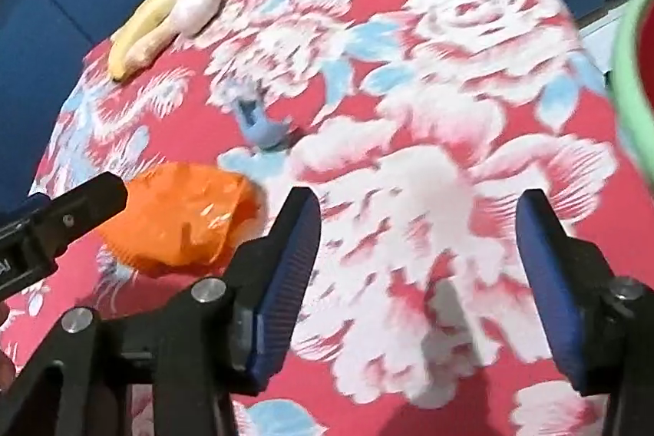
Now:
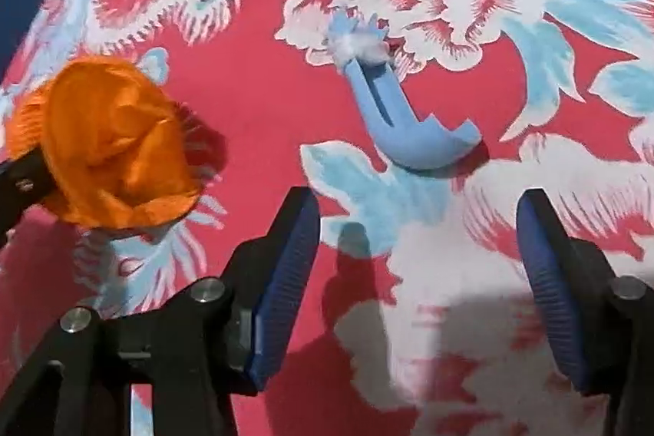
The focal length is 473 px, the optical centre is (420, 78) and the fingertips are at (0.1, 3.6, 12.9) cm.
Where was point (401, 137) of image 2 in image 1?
[253, 131]
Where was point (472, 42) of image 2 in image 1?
[303, 79]
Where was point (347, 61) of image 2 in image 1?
[232, 101]
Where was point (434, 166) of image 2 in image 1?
[273, 144]
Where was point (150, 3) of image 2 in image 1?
[135, 101]
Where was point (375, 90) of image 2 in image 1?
[250, 115]
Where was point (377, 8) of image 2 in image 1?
[257, 73]
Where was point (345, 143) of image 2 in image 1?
[238, 147]
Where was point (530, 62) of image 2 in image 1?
[330, 81]
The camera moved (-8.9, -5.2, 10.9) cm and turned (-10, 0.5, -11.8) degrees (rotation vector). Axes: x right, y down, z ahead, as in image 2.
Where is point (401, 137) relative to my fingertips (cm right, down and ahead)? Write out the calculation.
Same point in image 1: (253, 131)
Lens distortion: too large to triangulate
Depth ≈ 14.0 cm
Right of the camera = (x − centre x) × depth / focal length = (401 − 420) × 14.0 / 473 = -0.6 cm
Down from the camera = (y − centre y) × depth / focal length = (137 − 78) × 14.0 / 473 = 1.7 cm
Offset = (right, down, depth) − fingertips = (-0.6, 1.7, 14.0) − (0.1, 3.6, 12.9) = (-0.7, -1.9, 1.1) cm
If I closed now, would that point be between the fingertips? no
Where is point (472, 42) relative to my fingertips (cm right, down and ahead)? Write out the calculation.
Same point in image 1: (303, 79)
Lens distortion: small
Without the rotation = (303, 79) rotated by (10, -0.5, 11.8) degrees = (307, -29)
Disparity in x = 307 − 472 = -165 px
Pixels from centre = 307 − 420 = -113 px
Depth = (focal length × move right − pixels from centre × move ahead) / disparity = (473 × (-8.9) − (-113) × 10.9) / (-165) = (-4209.7 − (-1231.7)) / (-165) = -2978 / (-165) = 18.0 cm
Right of the camera = (x − centre x) × depth / focal length = (472 − 420) × 18.0 / 473 = 2.0 cm
Down from the camera = (y − centre y) × depth / focal length = (42 − 78) × 18.0 / 473 = -1.4 cm
Offset = (right, down, depth) − fingertips = (2.0, -1.4, 18.0) − (0.1, 3.6, 12.9) = (1.9, -5.0, 5.1) cm
If I closed now, would that point be between the fingertips? no
